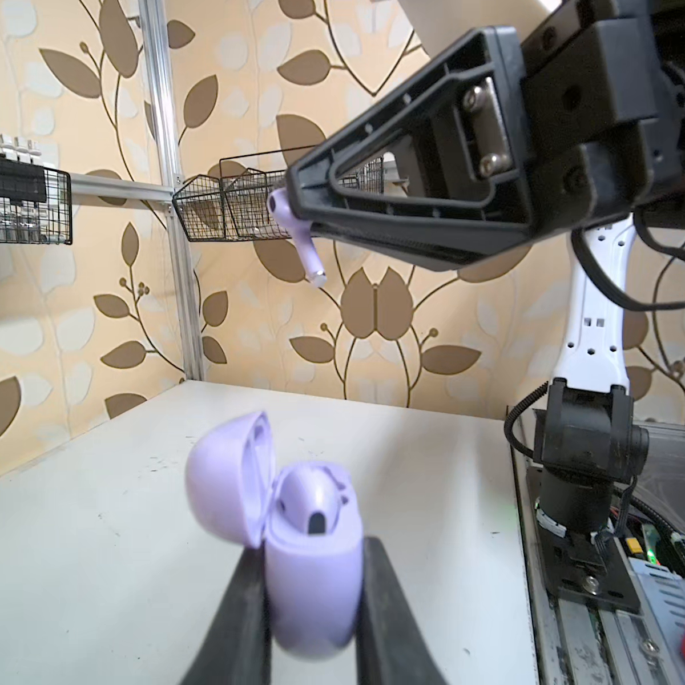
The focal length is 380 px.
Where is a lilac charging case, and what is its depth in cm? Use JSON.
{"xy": [256, 507], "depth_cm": 8.3}
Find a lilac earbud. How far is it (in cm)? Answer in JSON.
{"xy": [298, 229], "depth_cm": 13.6}
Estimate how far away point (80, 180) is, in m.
0.668
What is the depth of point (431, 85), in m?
0.136
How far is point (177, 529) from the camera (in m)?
0.440
